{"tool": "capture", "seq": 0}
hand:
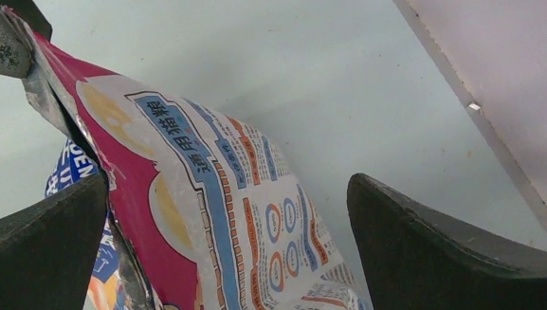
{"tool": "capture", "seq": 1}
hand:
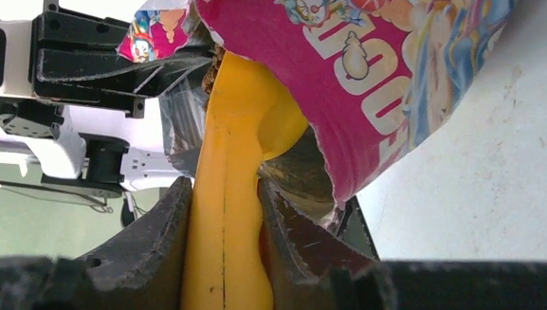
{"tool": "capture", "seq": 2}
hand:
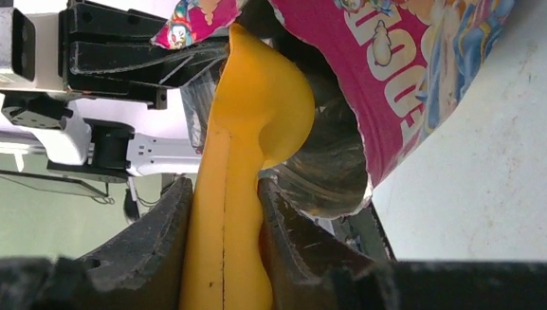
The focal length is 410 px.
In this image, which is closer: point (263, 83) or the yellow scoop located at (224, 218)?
yellow scoop located at (224, 218)
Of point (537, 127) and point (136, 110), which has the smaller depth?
point (537, 127)
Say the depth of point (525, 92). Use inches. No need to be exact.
13
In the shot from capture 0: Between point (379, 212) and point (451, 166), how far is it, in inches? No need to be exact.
16
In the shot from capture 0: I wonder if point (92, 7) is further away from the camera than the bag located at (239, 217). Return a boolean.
true
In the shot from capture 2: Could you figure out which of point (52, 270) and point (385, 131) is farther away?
point (385, 131)
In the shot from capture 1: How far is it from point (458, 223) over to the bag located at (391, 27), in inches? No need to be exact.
9
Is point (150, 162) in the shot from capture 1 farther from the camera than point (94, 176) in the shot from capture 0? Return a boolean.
true
